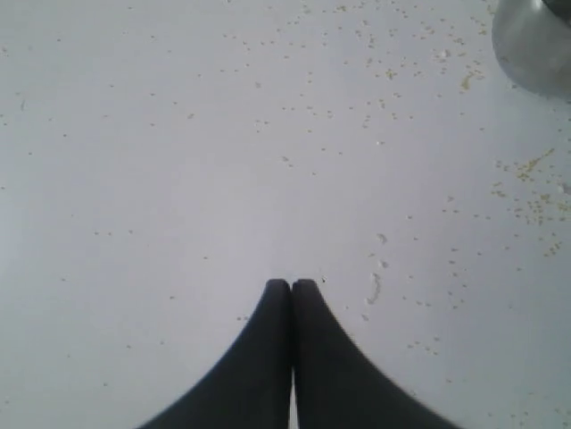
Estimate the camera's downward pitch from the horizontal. approximately 76°
